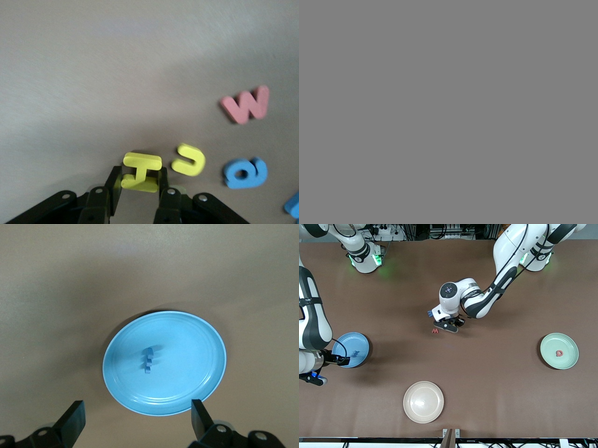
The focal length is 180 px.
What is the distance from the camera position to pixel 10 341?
26.9cm

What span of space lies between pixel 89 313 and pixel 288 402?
1.426 ft

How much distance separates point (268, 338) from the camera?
30.7 cm

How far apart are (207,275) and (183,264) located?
4.0cm

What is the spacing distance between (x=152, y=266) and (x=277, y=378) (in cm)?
31.7

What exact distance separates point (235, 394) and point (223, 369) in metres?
0.101

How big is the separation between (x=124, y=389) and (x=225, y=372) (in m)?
0.185

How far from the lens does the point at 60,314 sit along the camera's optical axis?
26.1 centimetres

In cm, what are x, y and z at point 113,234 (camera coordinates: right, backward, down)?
(-4.7, -22.5, -12.8)

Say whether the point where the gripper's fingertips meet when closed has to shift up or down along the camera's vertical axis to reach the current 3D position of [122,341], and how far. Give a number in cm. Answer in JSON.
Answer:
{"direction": "up", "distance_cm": 5.3}

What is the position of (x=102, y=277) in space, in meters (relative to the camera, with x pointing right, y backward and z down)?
(-0.065, -0.245, -0.081)

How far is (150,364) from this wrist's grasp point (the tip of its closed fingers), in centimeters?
11.6

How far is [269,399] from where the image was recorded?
36.9 centimetres

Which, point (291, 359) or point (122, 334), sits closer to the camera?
point (122, 334)

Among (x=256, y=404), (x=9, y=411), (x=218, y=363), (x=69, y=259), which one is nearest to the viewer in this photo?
(x=69, y=259)

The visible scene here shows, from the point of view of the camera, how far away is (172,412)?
1.076ft

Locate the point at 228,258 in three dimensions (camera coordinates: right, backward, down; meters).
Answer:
(0.108, -0.249, -0.109)

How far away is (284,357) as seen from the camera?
32.8cm

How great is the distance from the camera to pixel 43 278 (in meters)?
0.238

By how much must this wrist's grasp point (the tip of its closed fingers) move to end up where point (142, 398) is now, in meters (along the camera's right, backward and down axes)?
(-0.004, -0.161, 0.052)

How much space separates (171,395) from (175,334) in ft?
0.394

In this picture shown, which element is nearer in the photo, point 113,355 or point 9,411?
point 113,355

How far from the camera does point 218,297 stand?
0.887ft

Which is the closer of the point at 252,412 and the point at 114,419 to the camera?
the point at 114,419

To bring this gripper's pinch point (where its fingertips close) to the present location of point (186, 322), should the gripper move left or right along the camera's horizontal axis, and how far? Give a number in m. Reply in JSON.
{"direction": "right", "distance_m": 0.066}

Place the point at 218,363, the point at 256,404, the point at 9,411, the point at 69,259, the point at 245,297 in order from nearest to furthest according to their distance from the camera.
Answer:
the point at 69,259 → the point at 245,297 → the point at 218,363 → the point at 9,411 → the point at 256,404

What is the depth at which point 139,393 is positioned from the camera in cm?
32.2
